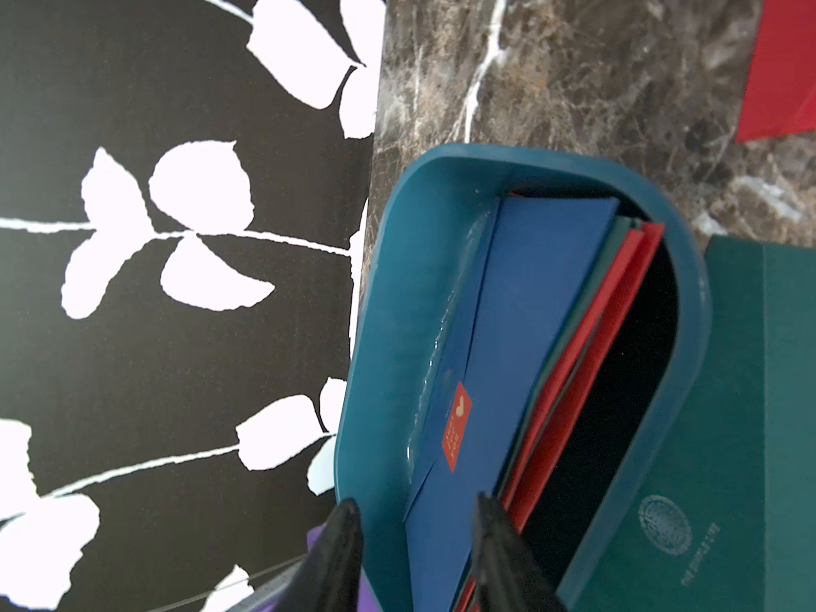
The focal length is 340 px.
Gust hitting the navy paper envelope at (549, 234) on its outward-facing side: would it move left or right in the photo? Answer in JSON.
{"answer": "left"}

Would someone who claims the navy paper envelope at (549, 234) lies left of the image centre be mistaken? Answer in JSON.
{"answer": "yes"}

Which half of the picture (right or left) would you mask so that the green envelope at (767, 519) stays visible? Answer in JSON.
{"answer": "left"}

If your eyes travel down the frame, which of the green envelope at (767, 519) or the navy paper envelope at (549, 234) is the final one they meet? Answer in JSON.
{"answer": "the green envelope"}

If the gripper moved a little to the left in this view, would it get closer to the green envelope at (767, 519)? Answer in JSON.
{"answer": "no"}

